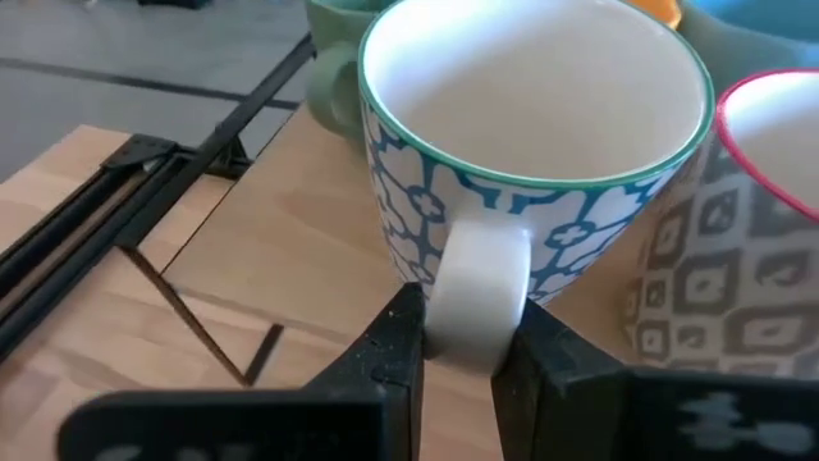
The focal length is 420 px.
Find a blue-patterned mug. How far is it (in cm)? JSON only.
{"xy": [484, 76], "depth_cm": 12.6}
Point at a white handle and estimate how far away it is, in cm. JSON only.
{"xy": [481, 279], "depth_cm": 7.7}
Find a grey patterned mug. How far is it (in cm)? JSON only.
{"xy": [723, 295], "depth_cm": 12.5}
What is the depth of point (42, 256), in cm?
39.6
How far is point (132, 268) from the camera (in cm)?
39.8
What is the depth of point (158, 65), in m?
2.196
